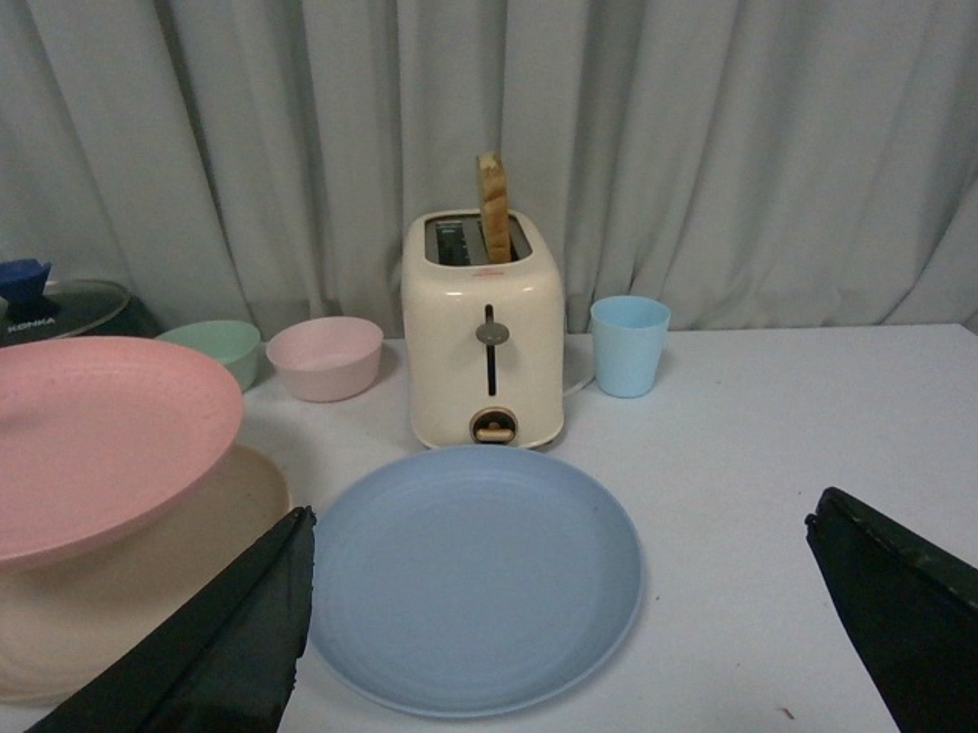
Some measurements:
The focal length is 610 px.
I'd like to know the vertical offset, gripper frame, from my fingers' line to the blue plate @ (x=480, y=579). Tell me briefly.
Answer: 25.7 cm down.
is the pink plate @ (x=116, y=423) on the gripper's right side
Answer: no
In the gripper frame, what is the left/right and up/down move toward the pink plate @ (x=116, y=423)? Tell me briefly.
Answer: Shift 26.3 cm to the left and 16.6 cm down.
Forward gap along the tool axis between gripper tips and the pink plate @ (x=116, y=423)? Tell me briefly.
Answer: 26.3 cm forward.
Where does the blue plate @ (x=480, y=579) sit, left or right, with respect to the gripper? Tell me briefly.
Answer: Should be left.
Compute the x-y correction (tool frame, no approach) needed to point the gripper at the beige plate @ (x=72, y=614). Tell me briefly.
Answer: Slide 27.8 cm to the left and 26.0 cm down.
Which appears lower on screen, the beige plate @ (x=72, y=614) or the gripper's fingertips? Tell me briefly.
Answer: The beige plate @ (x=72, y=614) is lower in the picture.
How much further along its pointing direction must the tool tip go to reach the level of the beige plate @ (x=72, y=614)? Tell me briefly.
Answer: Approximately 18.2 cm.
